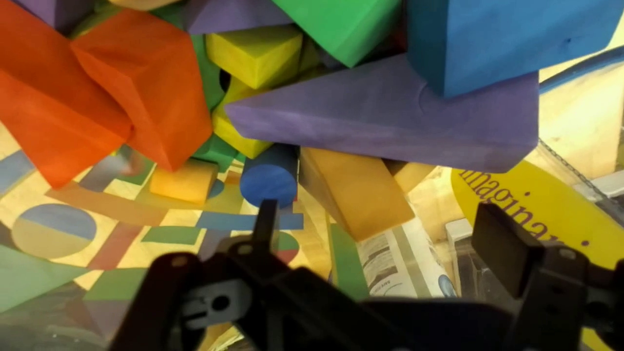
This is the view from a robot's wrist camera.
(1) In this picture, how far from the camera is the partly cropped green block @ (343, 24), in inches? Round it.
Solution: 5
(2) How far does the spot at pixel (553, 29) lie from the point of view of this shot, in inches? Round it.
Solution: 6
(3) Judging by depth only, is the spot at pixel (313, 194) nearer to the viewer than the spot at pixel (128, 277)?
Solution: No.
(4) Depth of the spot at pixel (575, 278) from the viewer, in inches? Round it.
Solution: 4
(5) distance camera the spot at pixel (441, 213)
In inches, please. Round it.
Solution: 15
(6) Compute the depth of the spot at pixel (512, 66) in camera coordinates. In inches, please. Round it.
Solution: 6
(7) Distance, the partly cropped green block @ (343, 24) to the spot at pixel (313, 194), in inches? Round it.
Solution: 5
